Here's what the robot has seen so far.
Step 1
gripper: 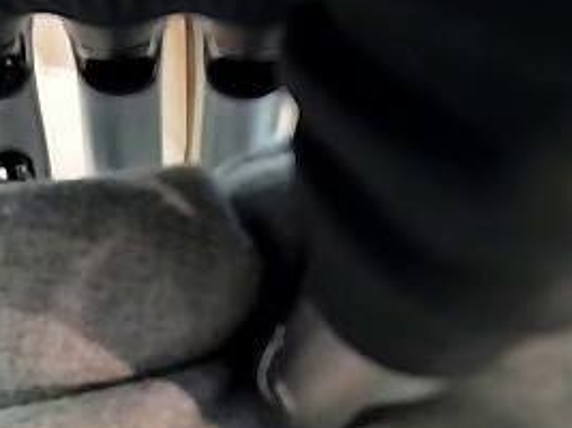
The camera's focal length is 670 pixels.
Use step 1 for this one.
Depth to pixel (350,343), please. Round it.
8 cm
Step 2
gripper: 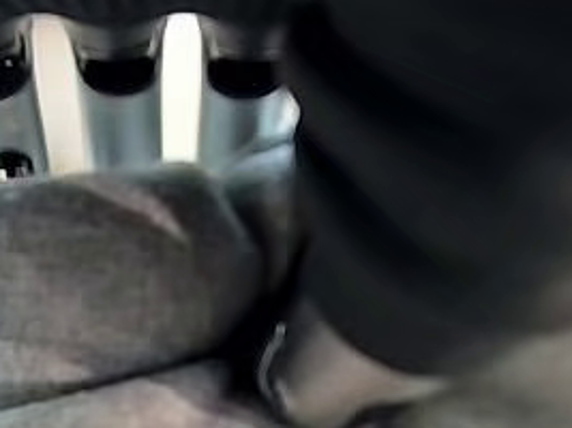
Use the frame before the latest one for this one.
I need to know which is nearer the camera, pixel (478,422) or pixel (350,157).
pixel (350,157)
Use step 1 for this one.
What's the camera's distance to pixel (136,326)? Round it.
8 cm
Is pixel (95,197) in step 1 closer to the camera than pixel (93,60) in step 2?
yes
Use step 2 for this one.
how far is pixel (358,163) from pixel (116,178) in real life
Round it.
4 cm
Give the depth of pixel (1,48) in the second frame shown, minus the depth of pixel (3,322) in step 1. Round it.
3 cm
